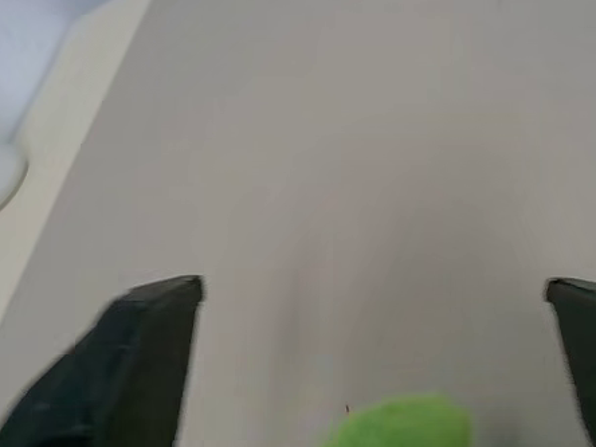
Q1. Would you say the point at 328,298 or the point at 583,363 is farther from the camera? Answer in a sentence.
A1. The point at 328,298 lies farther out.

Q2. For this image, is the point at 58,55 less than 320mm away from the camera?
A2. no

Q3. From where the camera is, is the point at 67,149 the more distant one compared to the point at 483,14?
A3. yes

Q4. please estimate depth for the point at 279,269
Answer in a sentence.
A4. I'd estimate 227mm.

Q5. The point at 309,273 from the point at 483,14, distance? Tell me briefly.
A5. Close to 138mm.

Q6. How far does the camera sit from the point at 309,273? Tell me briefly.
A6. Somewhere near 215mm.

